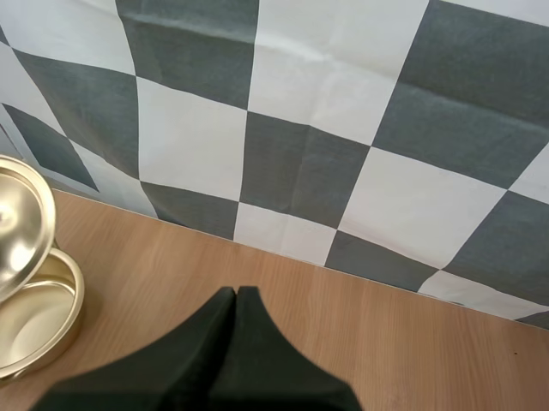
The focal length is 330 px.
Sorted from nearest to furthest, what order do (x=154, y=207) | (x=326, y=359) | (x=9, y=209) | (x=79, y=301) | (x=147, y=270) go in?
(x=9, y=209)
(x=79, y=301)
(x=326, y=359)
(x=147, y=270)
(x=154, y=207)

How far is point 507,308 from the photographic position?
1.656 feet

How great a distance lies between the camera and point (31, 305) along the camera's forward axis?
1.330 ft

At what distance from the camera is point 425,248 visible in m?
0.466

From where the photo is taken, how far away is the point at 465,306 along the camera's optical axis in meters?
0.536

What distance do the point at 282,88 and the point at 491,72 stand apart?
20.5 cm

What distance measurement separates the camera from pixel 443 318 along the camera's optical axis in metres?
0.522

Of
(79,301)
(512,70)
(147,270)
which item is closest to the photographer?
(512,70)

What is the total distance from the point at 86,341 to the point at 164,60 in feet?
1.249

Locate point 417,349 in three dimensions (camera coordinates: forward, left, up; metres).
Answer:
(0.489, -0.209, -0.209)

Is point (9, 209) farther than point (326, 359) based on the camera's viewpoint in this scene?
No

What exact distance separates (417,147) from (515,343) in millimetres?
373

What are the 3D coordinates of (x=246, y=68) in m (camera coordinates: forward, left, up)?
(0.376, 0.034, 0.160)

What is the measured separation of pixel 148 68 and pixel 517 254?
1.704ft

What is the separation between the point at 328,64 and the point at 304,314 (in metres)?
0.349

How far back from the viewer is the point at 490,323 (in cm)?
52.4

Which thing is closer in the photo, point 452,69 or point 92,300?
point 452,69

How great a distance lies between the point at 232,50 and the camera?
1.204 ft

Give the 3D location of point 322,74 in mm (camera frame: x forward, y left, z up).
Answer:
(357, -50, 145)

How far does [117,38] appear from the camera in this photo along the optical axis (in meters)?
0.393

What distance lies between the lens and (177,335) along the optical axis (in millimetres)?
76

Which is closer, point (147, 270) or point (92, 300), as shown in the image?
point (92, 300)

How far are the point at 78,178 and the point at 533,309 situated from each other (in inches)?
32.73
